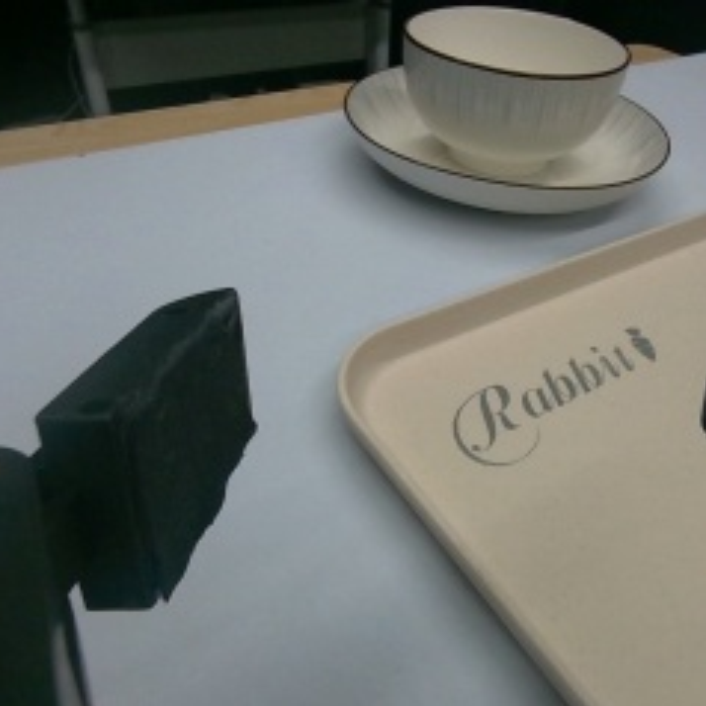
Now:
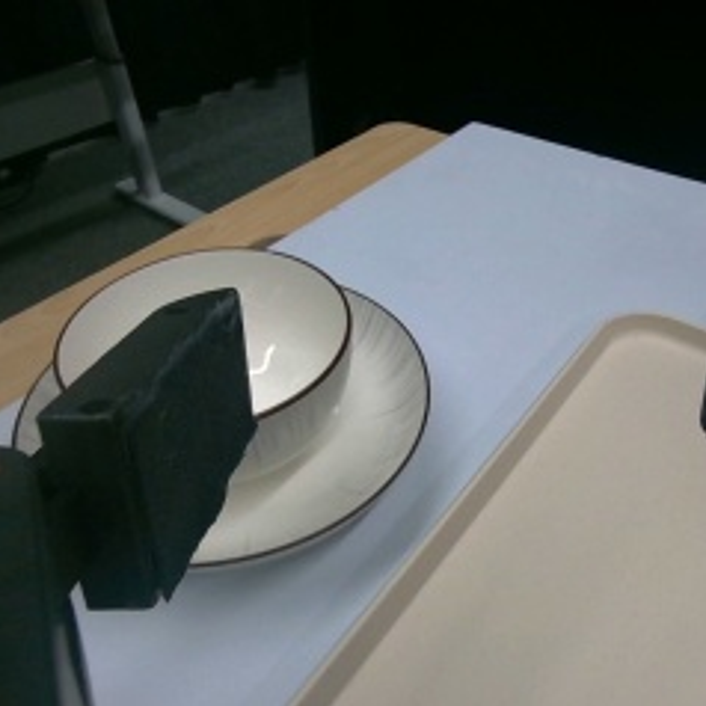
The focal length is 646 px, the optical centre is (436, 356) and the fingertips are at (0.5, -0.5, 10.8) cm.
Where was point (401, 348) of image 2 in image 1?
[649, 131]
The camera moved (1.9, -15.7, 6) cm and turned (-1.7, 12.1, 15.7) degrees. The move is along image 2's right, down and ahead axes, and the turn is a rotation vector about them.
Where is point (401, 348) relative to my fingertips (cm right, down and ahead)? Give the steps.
Match in image 1: (649, 131)
Lens distortion: small
Corrected for the turn = (649, 131) rotated by (1.7, -12.1, -15.7) degrees = (440, 88)
Parallax in y = 88 − 348 = -260 px
Pixels from centre = 88 − 356 = -268 px
Depth = (focal length × move down − pixels from centre × move ahead) / parallax = (646 × (-15.7) − (-268) × 6) / (-260) = (-10142.2 − (-1608)) / (-260) = -8534.2 / (-260) = 32.8 cm
Right of the camera = (x − centre x) × depth / focal length = (401 − 436) × 32.8 / 646 = -1.8 cm
Down from the camera = (y − centre y) × depth / focal length = (348 − 356) × 32.8 / 646 = -0.4 cm
Offset = (right, down, depth) − fingertips = (-1.8, -0.4, 32.8) − (0.5, -0.5, 10.8) = (-2.3, 0.1, 22.0) cm
If I closed now, would that point be between the fingertips? no
